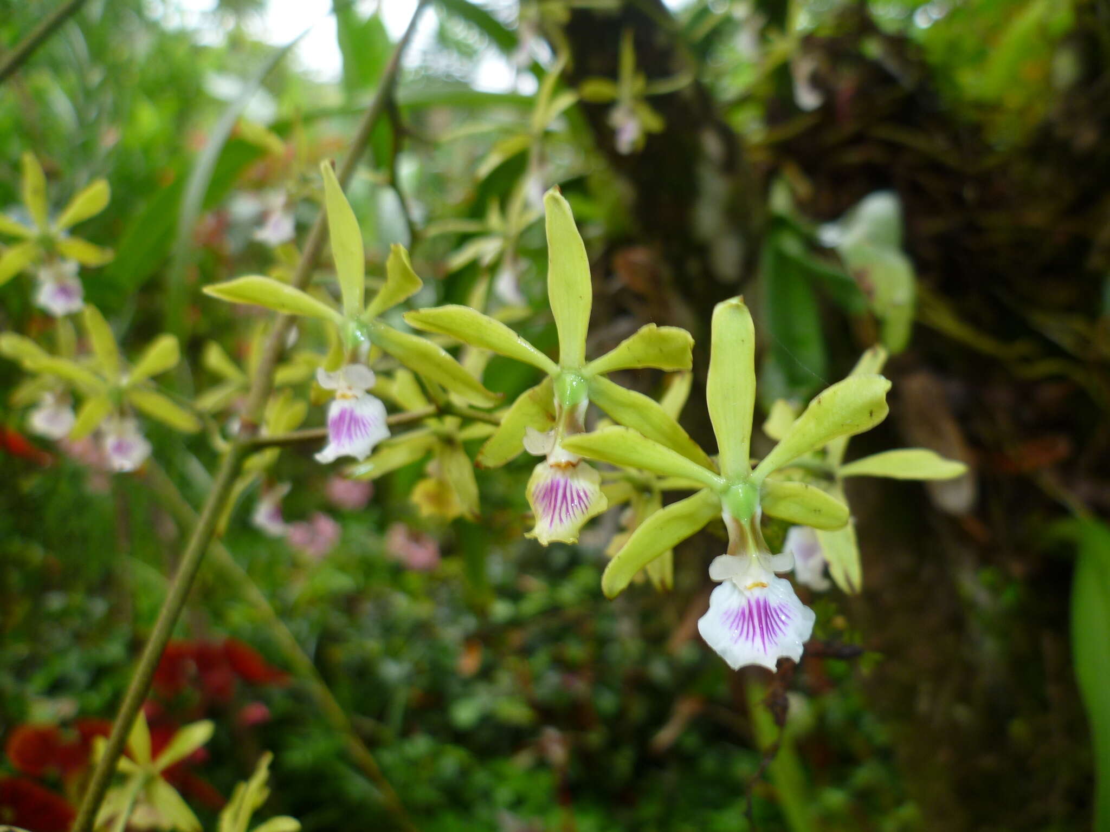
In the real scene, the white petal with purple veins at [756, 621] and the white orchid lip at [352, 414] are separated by 0.055 metres, point to point.
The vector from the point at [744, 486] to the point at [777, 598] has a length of 0.013 metres.
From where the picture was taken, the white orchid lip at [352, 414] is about 0.111 metres away.
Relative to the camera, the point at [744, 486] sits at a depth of 0.101 metres.
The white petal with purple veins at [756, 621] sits 0.100 metres from the camera.
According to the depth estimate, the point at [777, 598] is 0.101 metres from the camera.
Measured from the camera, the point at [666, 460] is 0.098 metres away.
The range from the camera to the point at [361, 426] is 0.110 metres.
